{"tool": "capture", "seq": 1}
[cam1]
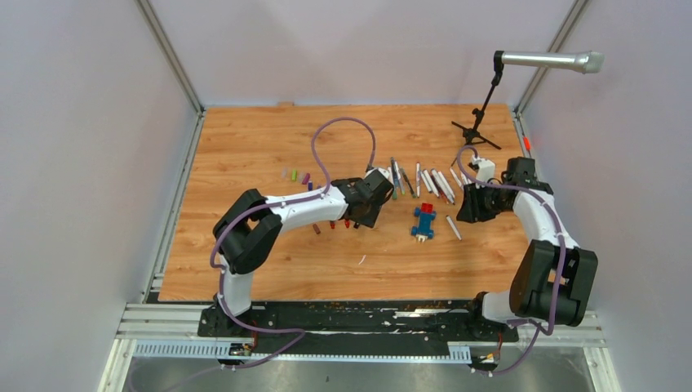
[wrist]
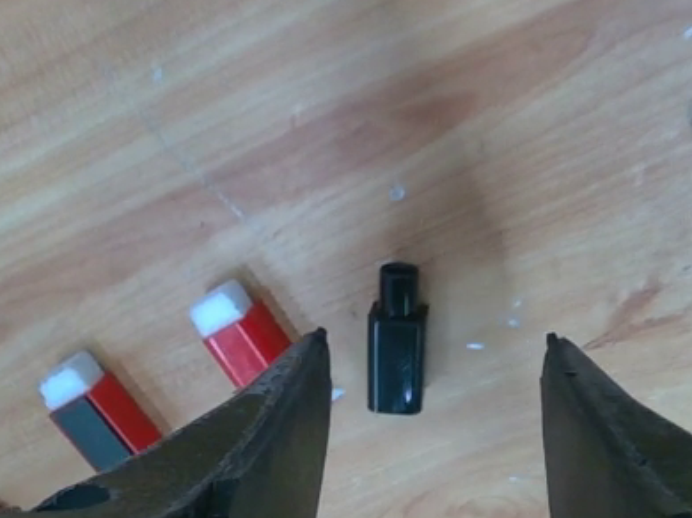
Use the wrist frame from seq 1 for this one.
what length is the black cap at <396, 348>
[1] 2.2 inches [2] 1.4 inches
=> [2] 1.4 inches
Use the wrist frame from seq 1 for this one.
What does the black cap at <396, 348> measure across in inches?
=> 0.5 inches
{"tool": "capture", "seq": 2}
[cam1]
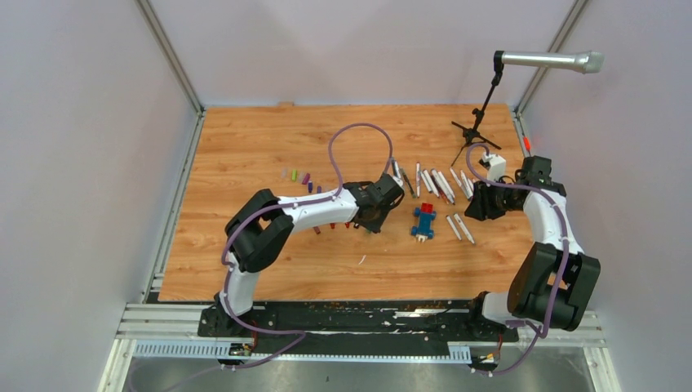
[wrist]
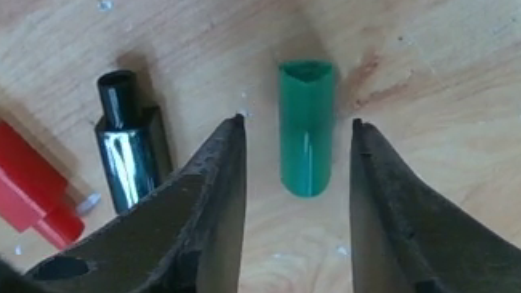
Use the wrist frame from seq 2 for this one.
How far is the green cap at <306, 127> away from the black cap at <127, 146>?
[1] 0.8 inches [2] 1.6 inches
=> [2] 1.6 inches
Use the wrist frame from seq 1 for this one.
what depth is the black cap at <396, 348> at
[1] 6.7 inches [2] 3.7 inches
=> [1] 6.7 inches
